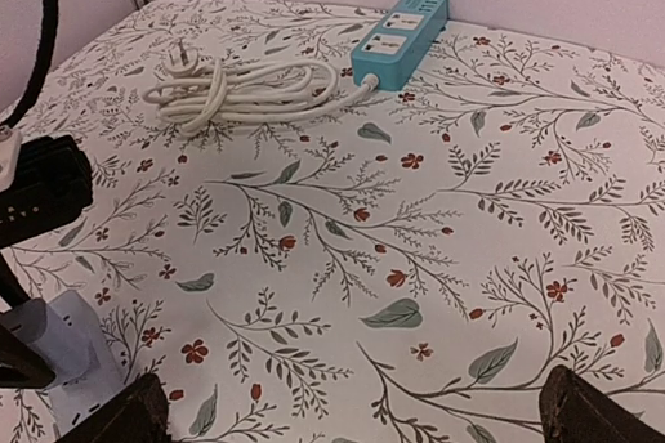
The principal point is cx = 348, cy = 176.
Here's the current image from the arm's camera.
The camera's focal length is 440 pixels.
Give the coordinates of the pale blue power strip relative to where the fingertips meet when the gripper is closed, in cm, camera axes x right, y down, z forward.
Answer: 4.0, -16.6, 29.3
